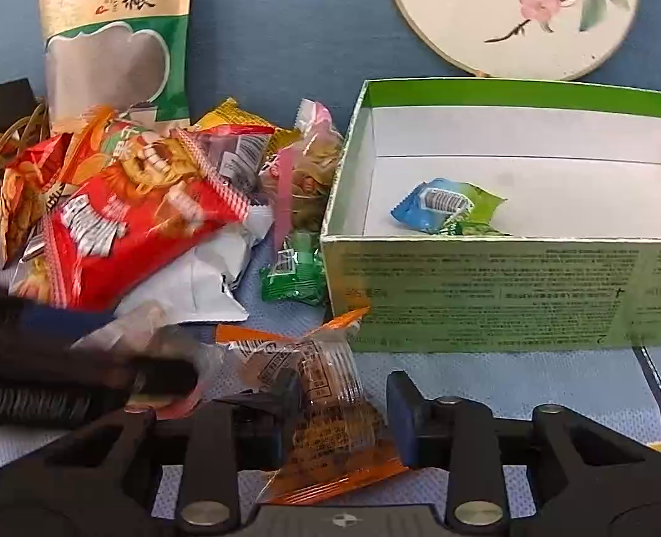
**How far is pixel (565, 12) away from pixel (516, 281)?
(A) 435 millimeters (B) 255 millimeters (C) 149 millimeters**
B

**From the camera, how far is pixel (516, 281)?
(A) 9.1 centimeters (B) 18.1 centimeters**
B

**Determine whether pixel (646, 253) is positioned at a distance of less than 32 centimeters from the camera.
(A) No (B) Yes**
B

